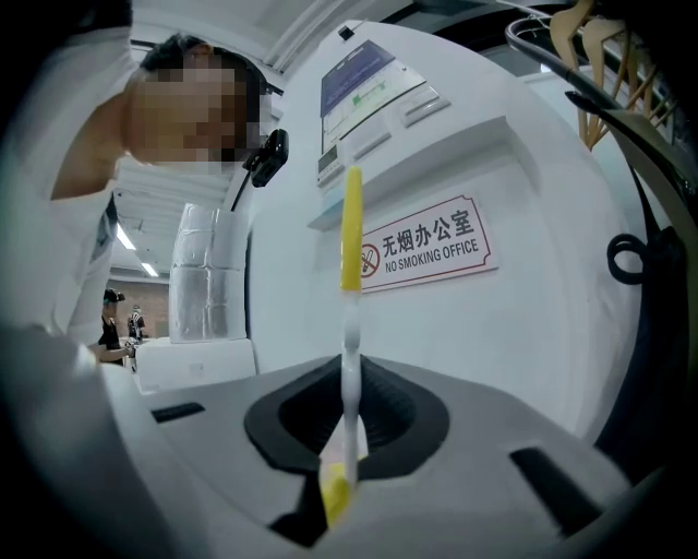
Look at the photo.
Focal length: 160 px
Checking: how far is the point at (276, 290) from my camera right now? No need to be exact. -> About 55 centimeters.
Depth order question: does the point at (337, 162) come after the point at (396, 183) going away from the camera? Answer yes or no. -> Yes.
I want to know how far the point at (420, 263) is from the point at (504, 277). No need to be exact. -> About 12 centimeters.
